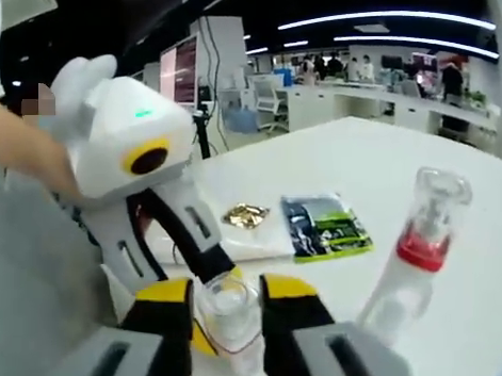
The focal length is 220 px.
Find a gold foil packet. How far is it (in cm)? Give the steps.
Pixel: (244, 215)
Edges: (227, 212), (264, 220)
Size in the image = sqrt((264 - 227)**2 + (220 - 212)**2) = 38 px
Actual size ~ 6.6 cm
Distance = focal length * actual size / size in the image = 220 * 6.6 / 38 = 38.2 cm
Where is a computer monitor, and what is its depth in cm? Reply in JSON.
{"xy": [180, 59], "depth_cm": 65.2}
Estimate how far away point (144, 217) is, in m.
0.166
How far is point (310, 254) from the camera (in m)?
0.268
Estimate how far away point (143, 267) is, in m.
0.126
